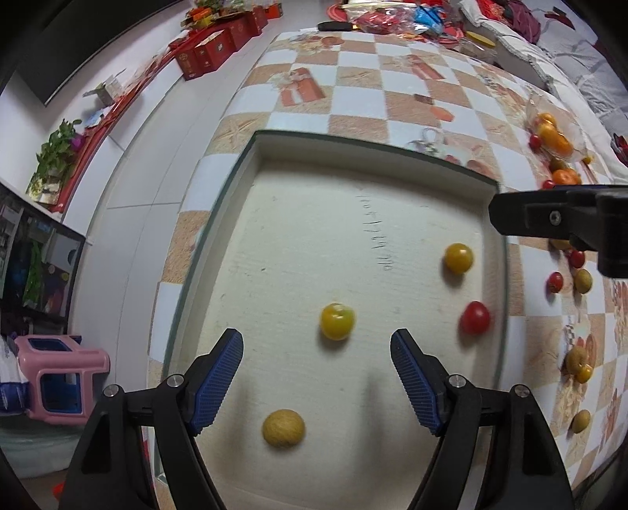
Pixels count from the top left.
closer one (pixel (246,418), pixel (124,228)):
pixel (246,418)
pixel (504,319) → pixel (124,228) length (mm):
1329
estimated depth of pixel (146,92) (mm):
949
